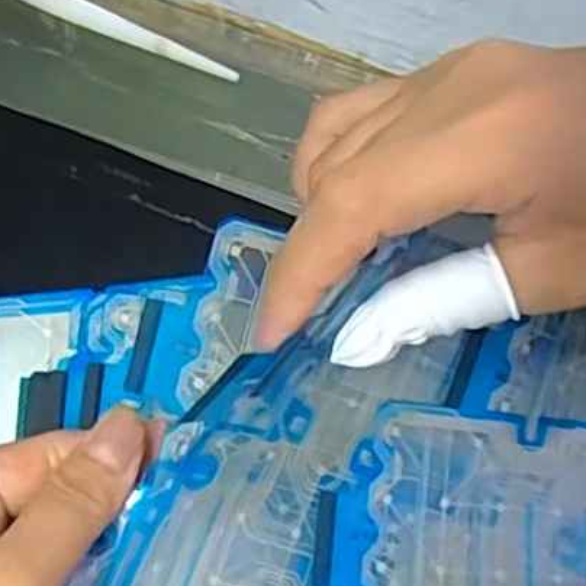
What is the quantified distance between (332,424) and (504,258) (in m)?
0.066

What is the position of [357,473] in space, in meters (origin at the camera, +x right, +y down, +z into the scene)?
(0.018, 0.051, 0.259)

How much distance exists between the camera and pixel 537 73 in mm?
200

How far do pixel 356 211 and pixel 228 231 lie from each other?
65mm

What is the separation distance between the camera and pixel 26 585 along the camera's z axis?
192 millimetres

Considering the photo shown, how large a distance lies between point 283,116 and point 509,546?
0.558 ft

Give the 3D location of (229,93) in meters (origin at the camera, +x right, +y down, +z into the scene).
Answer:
(-0.024, -0.077, 0.340)

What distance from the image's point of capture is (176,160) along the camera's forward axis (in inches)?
12.95

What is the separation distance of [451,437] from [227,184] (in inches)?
4.80

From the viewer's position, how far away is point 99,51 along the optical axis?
1.126ft

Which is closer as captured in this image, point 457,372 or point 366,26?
point 457,372

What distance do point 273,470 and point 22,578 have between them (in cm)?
7.7

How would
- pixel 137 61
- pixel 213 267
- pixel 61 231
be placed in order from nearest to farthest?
pixel 213 267 < pixel 61 231 < pixel 137 61

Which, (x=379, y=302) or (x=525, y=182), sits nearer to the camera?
(x=525, y=182)

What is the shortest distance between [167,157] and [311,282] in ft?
0.490

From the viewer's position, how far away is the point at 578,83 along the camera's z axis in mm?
202

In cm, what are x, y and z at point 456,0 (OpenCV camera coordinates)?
(6.6, -12.0, 37.2)

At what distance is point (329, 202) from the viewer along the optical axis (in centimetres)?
18.9

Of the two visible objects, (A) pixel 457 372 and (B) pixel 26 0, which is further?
(B) pixel 26 0

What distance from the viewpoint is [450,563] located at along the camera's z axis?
263 millimetres

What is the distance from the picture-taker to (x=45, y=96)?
0.333m

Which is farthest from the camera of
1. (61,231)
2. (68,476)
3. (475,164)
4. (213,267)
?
(61,231)

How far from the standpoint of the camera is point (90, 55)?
1.124 ft
